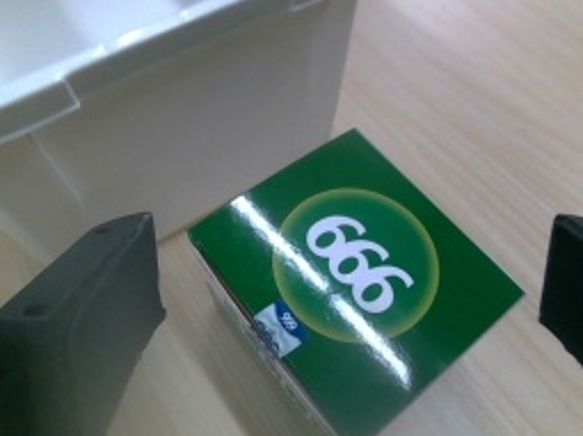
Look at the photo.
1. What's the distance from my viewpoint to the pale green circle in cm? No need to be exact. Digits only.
16
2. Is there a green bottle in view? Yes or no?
No.
